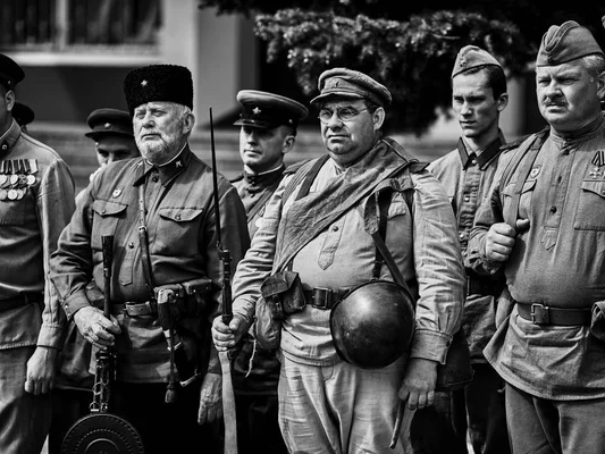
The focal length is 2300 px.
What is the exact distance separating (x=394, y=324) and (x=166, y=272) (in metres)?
2.16

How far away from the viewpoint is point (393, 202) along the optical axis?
392 inches

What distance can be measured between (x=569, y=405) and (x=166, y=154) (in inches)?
113

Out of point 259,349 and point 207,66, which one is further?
point 207,66

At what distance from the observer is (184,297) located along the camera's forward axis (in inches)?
435

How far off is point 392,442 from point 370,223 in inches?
37.9

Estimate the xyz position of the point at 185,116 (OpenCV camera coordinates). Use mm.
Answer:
(-590, -559, 11618)

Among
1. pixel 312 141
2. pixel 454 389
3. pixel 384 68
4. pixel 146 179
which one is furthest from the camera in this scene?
pixel 312 141

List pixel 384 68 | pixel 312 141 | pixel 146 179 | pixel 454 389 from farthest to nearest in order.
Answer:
pixel 312 141 > pixel 384 68 > pixel 146 179 > pixel 454 389

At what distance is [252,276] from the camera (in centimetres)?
1052

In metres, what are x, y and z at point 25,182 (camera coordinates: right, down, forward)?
(-1.46, -0.24, 12.15)

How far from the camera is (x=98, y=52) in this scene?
103 feet

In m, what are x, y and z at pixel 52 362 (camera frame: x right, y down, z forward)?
(-1.28, 0.70, 11.80)

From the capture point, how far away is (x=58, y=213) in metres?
12.1

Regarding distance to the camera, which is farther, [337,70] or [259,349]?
[259,349]

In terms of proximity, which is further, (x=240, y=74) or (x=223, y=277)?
(x=240, y=74)

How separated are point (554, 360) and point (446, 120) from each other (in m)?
8.01

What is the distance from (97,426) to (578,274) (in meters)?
2.64

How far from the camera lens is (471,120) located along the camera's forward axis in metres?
12.3

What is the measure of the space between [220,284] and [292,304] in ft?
4.42

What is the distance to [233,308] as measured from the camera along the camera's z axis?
1043cm

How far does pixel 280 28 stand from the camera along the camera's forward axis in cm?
1493

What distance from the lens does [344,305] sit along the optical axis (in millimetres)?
9468
